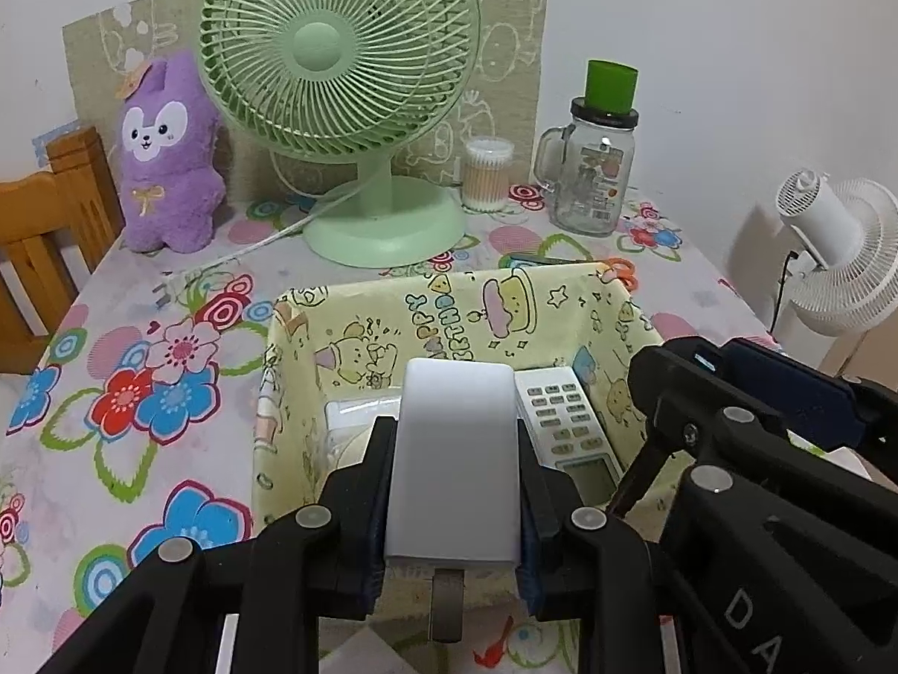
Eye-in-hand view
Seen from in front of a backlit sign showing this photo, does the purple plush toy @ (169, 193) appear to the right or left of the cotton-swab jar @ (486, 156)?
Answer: Left
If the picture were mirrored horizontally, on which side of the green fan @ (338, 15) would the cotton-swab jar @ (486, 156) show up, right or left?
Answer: Left
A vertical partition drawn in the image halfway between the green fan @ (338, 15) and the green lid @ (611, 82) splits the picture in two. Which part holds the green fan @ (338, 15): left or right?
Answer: Left
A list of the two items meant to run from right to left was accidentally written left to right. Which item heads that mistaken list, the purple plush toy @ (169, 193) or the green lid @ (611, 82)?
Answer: The purple plush toy
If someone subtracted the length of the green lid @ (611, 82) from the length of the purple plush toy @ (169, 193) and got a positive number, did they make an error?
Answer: No
